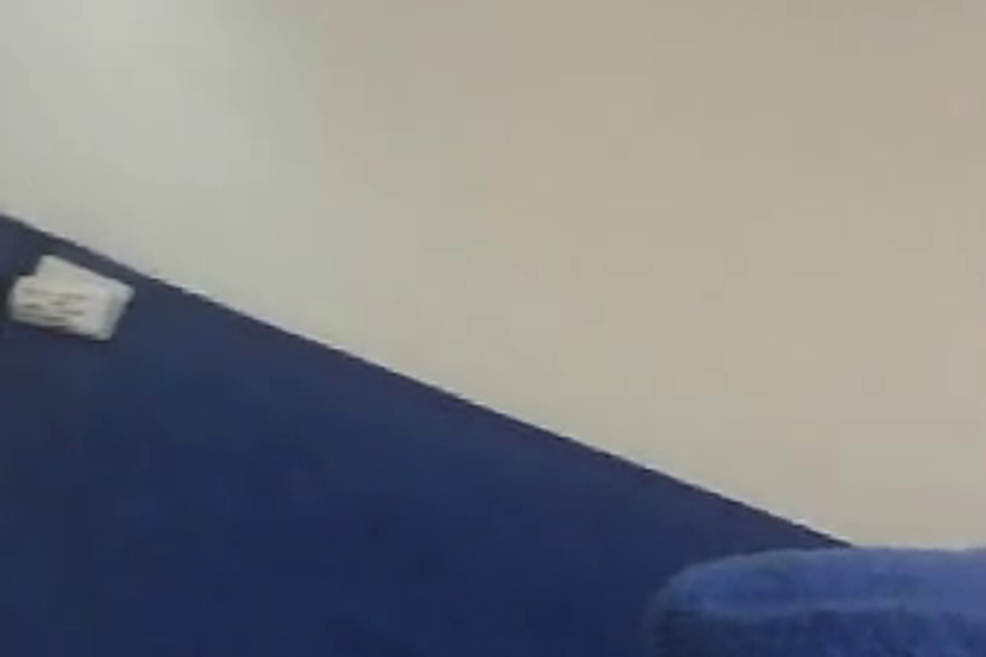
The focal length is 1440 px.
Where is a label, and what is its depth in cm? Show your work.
Pixel: (68, 306)
Edge pixels: (16, 280), (119, 321)
Span in pixels = sqrt((119 - 16)**2 + (321 - 280)**2) = 111 px
True span ~ 3.3 cm
Distance from the camera = focal length * true span / span in pixels = 1440 * 3.3 / 111 = 42.8 cm
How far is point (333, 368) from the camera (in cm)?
39.9
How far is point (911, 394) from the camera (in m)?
0.399
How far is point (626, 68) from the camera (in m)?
0.447
